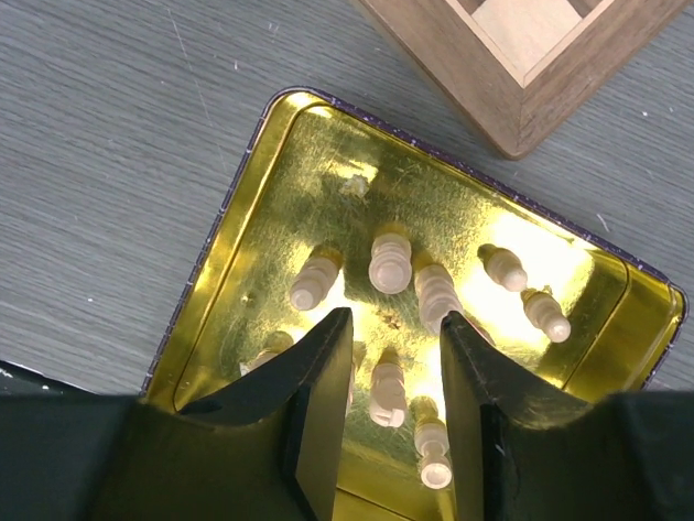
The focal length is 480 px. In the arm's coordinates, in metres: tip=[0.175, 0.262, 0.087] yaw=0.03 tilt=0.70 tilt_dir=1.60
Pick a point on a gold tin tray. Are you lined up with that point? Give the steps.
Gold tin tray: pixel (338, 176)
Going straight down, the gripper lands at: (394, 297)
Offset right in the image ≈ -0.025 m
Offset up in the image ≈ 0.045 m
Image right, in the arm's axes = (cos(yaw), sin(yaw)) = (cos(0.03), sin(0.03)) = (1.000, 0.030)
Image up, in the arm's axes = (-sin(yaw), cos(yaw)) = (-0.030, 1.000)
Move = offset right × image right + offset up × image up = -0.025 × (1.000, 0.030) + 0.045 × (-0.030, 1.000) = (-0.026, 0.044) m
Goal = tip + move = (0.175, 0.262) + (-0.026, 0.044) = (0.149, 0.306) m
Distance to move = √((-0.026)² + 0.044²) = 0.051 m
Lined up (within 0.02 m)? 0.051 ≥ 0.02, so no
